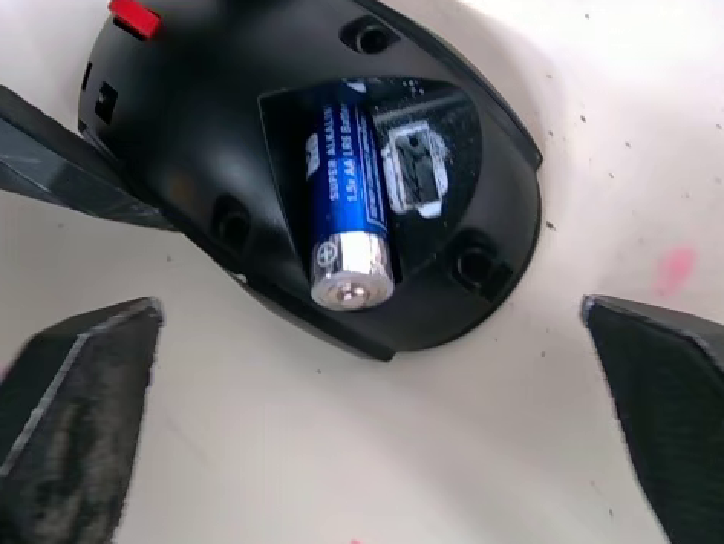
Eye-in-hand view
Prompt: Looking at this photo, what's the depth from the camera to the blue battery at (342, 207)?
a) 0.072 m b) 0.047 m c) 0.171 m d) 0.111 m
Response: d) 0.111 m

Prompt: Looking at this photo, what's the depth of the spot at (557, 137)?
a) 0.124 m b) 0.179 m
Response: a) 0.124 m

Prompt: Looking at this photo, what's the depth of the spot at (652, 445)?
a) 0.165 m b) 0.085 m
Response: b) 0.085 m

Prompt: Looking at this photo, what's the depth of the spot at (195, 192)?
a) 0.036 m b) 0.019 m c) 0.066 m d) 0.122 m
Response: d) 0.122 m

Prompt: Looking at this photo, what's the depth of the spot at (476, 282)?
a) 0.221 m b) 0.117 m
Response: b) 0.117 m

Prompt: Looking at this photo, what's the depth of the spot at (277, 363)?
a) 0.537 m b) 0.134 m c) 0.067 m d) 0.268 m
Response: b) 0.134 m

